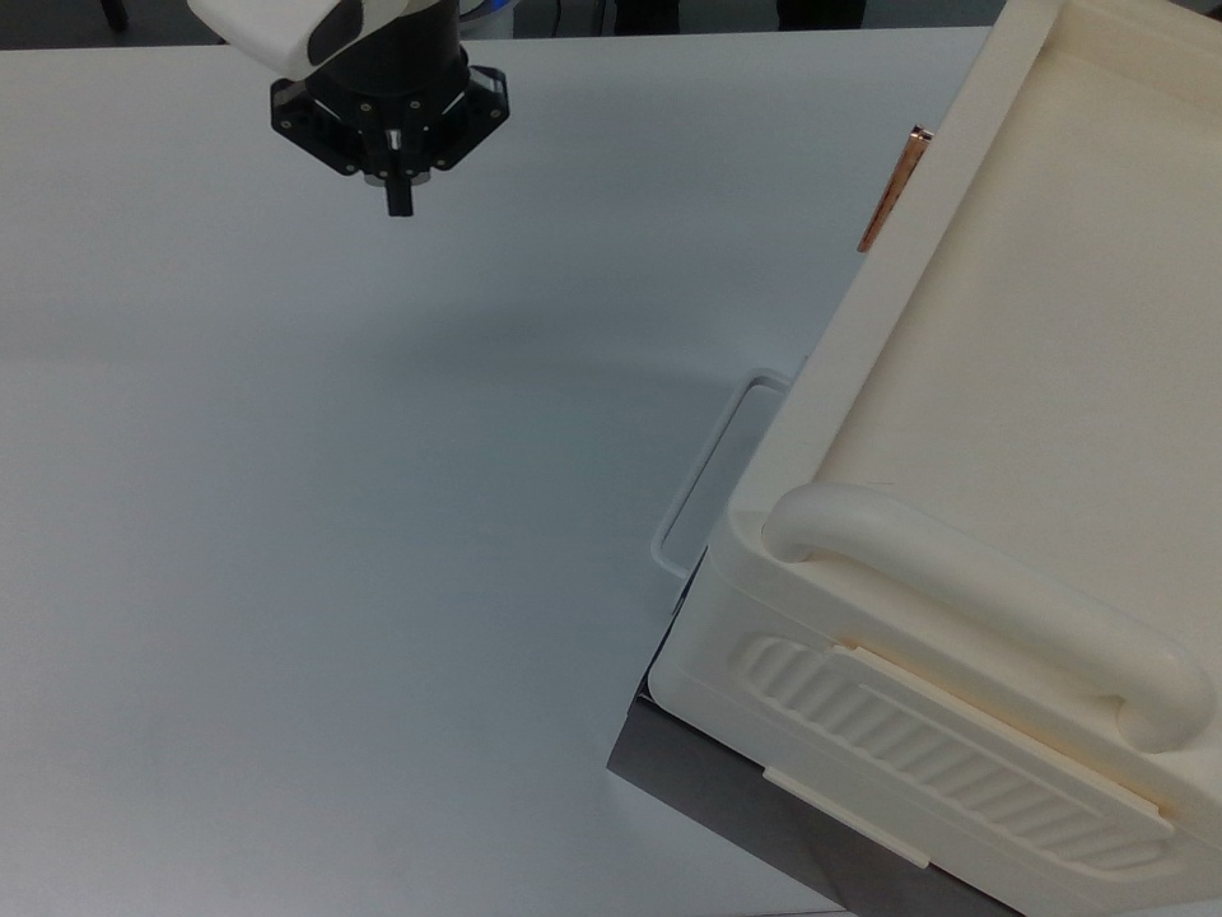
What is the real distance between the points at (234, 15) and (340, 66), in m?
0.080
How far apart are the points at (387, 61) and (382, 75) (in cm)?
0.9
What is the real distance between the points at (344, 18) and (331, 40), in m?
0.010
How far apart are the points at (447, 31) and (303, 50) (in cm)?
9.5
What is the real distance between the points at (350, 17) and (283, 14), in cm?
3.2
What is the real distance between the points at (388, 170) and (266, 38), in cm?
17.6
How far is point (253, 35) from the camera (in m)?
0.466
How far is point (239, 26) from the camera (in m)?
0.467
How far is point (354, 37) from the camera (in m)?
0.520
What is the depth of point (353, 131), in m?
0.634
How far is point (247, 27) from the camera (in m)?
0.466
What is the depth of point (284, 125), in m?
0.594
